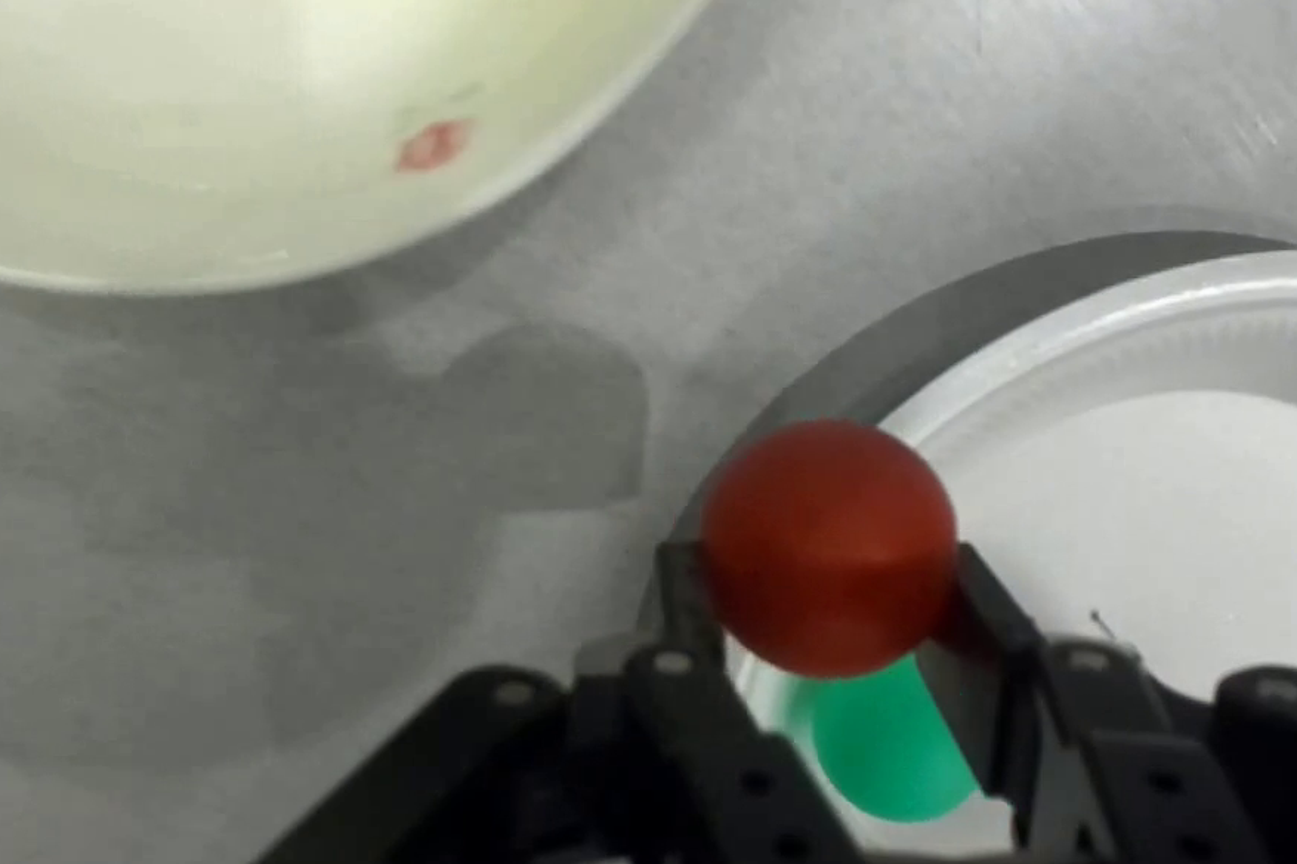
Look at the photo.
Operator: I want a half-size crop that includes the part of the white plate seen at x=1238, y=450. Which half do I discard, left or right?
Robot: left
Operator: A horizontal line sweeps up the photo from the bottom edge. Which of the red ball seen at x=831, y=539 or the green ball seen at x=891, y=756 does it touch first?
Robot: the green ball
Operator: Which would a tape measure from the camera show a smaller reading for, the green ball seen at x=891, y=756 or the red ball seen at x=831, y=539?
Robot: the red ball
